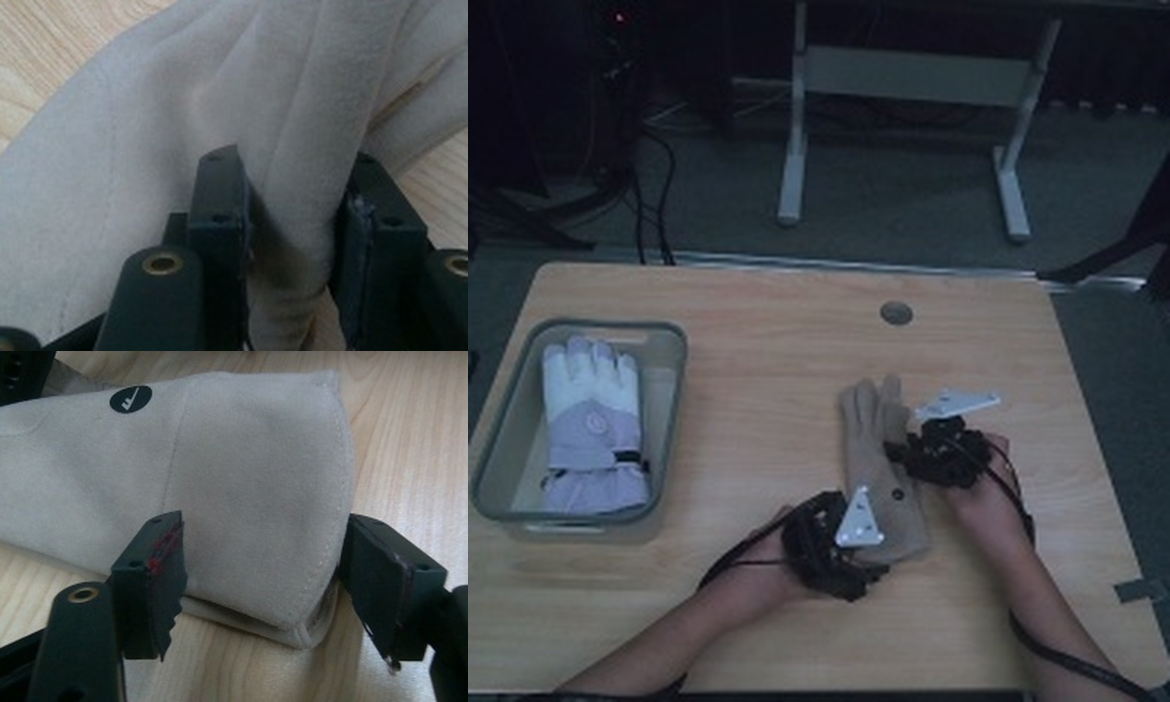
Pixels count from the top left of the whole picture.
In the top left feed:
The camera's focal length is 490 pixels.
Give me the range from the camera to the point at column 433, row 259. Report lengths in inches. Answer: 2.8 inches.
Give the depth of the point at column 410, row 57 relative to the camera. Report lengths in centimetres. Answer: 10.1 centimetres.
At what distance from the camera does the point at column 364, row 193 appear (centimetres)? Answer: 8.2 centimetres.
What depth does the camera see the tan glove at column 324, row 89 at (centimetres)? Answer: 7.6 centimetres.
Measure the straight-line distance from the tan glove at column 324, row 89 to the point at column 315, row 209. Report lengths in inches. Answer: 0.8 inches.
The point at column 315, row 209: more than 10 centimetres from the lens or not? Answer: No.
